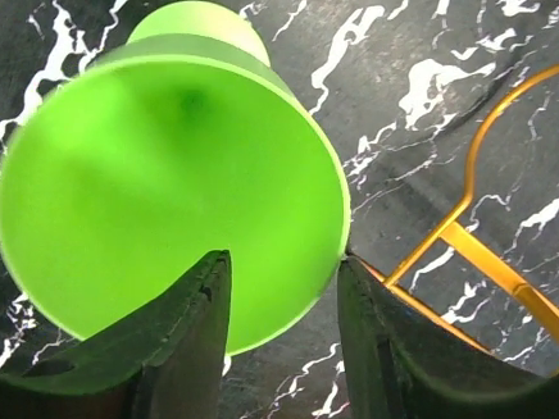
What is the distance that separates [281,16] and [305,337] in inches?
8.11

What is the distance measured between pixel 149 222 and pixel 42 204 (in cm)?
3.9

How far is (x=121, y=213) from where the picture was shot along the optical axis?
6.81 inches

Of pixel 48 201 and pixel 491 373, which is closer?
pixel 491 373

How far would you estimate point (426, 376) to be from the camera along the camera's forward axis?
0.226 ft

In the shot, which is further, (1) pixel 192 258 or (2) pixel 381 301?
(1) pixel 192 258

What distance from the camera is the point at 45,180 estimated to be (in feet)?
0.476

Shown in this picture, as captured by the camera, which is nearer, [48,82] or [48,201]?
[48,201]

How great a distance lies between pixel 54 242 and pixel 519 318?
34.3cm

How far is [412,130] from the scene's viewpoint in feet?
1.032

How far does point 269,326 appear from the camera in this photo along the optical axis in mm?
156

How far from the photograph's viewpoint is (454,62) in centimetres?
30.0

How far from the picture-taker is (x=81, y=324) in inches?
5.66

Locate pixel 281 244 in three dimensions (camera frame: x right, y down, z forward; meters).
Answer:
(0.001, 0.011, 0.170)

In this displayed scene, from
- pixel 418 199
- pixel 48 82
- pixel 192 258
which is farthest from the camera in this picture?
pixel 418 199

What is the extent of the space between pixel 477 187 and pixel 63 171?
259 millimetres

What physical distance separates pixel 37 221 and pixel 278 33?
0.176 meters

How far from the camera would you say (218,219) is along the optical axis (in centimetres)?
18.8

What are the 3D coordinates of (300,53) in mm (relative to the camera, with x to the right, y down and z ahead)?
(11, -81, 286)

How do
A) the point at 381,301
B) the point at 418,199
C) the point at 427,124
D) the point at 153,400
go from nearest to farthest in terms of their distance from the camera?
the point at 153,400 → the point at 381,301 → the point at 427,124 → the point at 418,199

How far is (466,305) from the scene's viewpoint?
37.9 cm

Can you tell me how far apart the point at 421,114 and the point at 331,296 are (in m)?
0.129

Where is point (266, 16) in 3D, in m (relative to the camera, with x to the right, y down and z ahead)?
(-0.007, -0.097, 0.275)
